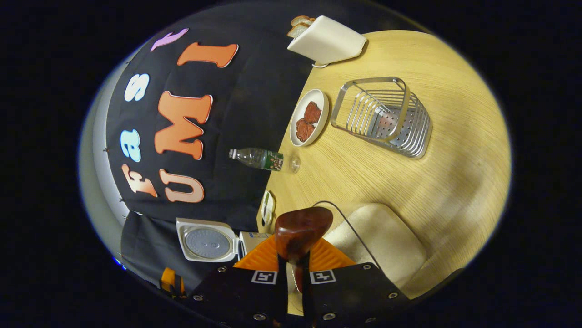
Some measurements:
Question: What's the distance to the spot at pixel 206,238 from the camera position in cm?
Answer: 44.1 centimetres from the camera.

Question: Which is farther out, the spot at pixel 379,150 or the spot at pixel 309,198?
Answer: The spot at pixel 309,198 sits farther back.

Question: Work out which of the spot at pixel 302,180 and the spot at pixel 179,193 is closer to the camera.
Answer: Should be the spot at pixel 302,180.

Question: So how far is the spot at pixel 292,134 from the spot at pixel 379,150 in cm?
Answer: Around 35.8 centimetres.

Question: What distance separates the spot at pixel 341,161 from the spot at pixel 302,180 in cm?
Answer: Roughly 17.7 centimetres in a straight line.

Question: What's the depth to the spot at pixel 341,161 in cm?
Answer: Somewhere near 31.5 centimetres.

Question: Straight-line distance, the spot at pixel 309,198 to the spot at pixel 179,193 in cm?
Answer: Somewhere around 92.9 centimetres.

